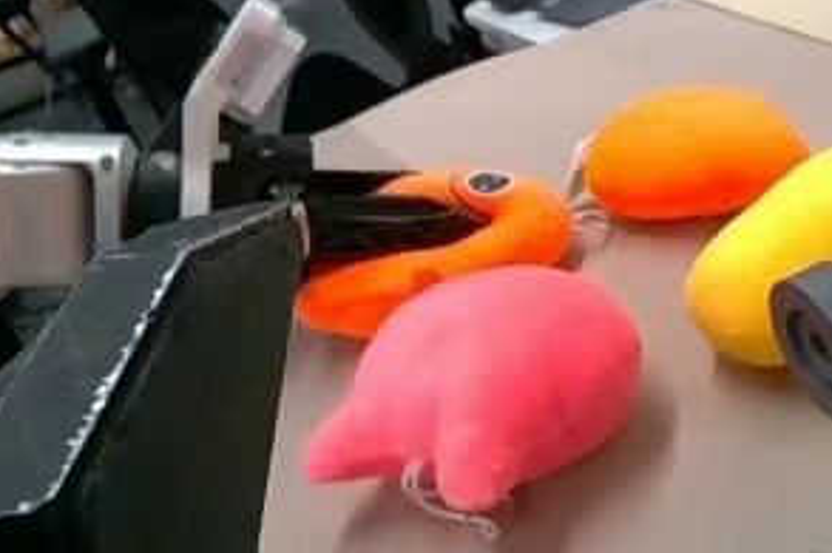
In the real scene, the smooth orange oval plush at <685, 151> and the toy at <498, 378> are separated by 0.16 m, point to point.
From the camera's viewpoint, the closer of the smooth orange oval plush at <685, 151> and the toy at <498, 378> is the toy.
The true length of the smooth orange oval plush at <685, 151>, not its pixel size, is 0.09 m.
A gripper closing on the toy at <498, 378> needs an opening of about 0.08 m.
